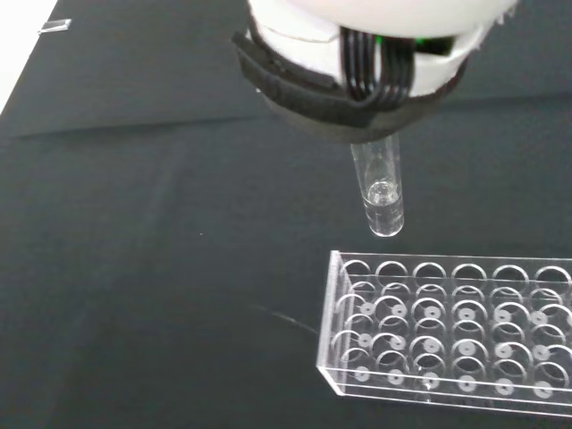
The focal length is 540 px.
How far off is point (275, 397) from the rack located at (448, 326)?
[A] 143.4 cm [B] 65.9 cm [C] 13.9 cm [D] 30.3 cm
C
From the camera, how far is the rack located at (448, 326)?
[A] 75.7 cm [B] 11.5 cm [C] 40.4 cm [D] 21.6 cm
C
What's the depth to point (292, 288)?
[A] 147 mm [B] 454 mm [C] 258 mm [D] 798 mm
B
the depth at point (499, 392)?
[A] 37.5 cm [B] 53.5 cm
A
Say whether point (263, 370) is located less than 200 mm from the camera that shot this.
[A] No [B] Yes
A
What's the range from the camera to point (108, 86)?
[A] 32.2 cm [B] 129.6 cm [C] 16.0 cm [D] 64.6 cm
D
